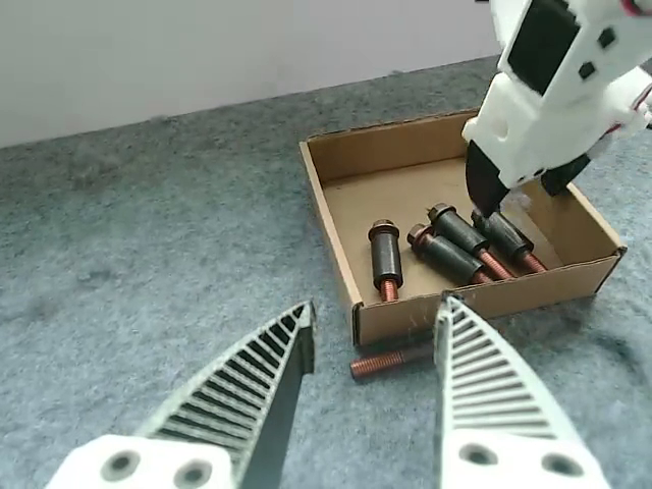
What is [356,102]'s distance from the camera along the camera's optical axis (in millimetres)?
450

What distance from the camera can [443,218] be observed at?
11.91 inches

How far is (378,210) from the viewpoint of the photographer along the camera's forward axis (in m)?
0.34

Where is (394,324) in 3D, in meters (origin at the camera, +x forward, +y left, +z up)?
(0.251, -0.037, -0.044)

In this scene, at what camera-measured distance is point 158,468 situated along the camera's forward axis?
0.07m

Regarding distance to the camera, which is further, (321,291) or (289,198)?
(289,198)

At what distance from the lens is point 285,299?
0.28 m

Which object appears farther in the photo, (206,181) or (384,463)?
(206,181)

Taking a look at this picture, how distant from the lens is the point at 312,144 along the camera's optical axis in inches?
13.41

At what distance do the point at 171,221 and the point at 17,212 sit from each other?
0.423 feet

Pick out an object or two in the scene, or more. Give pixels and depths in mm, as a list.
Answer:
- cardboard box [489, 297]: 250 mm
- loose bolt [392, 360]: 247 mm

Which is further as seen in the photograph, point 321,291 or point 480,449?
point 321,291

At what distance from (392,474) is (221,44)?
1.250 feet

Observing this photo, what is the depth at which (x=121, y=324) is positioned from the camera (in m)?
0.28

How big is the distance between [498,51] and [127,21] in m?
0.38

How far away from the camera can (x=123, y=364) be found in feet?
0.85

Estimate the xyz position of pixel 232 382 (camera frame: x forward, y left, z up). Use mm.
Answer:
(96, 20, -29)

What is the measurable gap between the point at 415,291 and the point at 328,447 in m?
0.11
